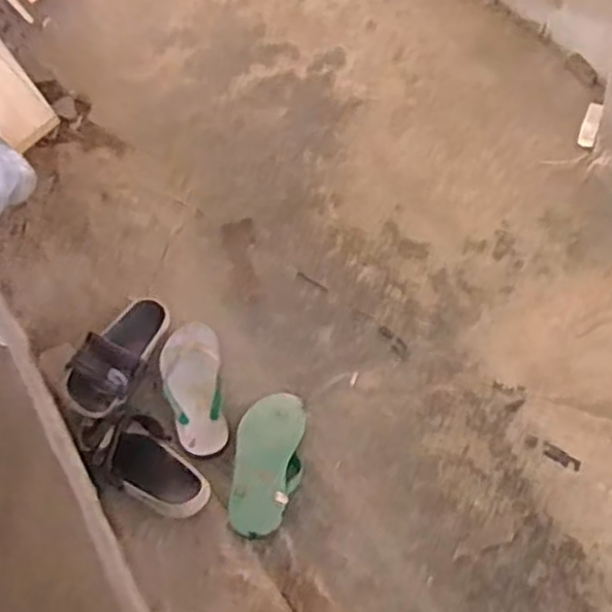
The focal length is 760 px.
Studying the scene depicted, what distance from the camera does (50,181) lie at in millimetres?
1563

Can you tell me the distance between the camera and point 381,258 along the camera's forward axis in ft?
4.697

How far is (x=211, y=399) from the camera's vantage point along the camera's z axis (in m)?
1.251

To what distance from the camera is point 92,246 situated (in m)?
1.445

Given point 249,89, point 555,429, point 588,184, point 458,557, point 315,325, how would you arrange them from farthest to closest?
point 249,89
point 588,184
point 315,325
point 555,429
point 458,557

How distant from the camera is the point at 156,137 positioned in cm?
165.3

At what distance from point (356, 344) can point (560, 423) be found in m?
0.362

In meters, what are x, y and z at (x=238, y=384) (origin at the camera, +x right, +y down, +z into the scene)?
(-0.112, 0.130, 1.270)

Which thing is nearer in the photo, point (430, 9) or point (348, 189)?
point (348, 189)

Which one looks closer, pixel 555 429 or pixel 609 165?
pixel 555 429

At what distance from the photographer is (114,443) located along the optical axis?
1.156m

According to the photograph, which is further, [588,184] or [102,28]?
[102,28]

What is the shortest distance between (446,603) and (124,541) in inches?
18.31

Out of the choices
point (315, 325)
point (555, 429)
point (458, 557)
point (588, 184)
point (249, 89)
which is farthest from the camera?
point (249, 89)

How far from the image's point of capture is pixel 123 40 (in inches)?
73.66

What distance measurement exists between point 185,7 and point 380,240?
90.9cm

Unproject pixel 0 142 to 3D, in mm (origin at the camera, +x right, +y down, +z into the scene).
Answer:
(-568, -303, 1426)

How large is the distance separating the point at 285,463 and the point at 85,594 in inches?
16.89

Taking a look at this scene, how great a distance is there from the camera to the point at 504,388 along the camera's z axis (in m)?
1.254

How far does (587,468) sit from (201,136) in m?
1.031

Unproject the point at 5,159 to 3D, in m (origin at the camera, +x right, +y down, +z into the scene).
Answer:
(-0.567, -0.277, 1.448)

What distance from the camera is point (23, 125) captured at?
57.28 inches

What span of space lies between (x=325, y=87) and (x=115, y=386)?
2.923 ft
